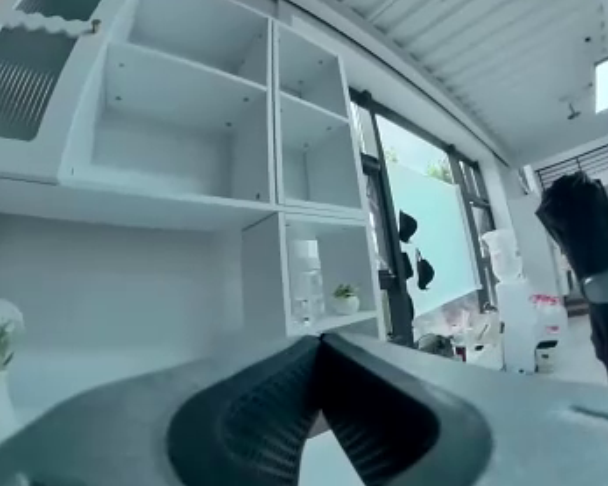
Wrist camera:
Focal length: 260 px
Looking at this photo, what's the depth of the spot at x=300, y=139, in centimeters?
83.9 centimeters

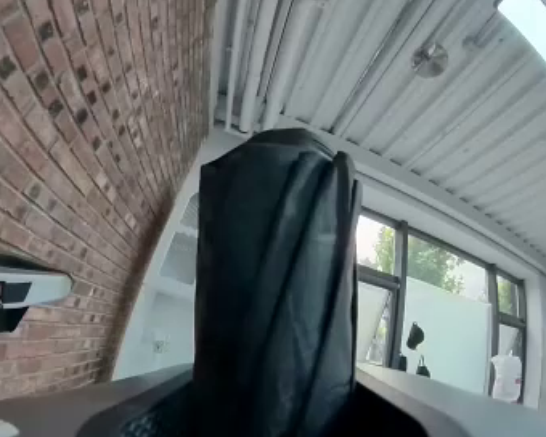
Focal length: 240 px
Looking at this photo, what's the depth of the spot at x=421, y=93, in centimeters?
147.1 centimeters

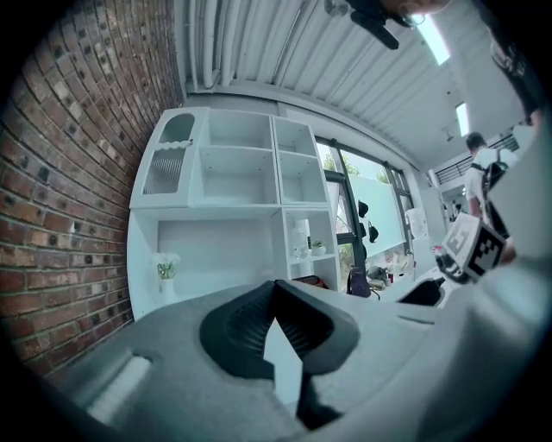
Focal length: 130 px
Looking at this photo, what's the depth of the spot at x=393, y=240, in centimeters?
186.7 centimeters

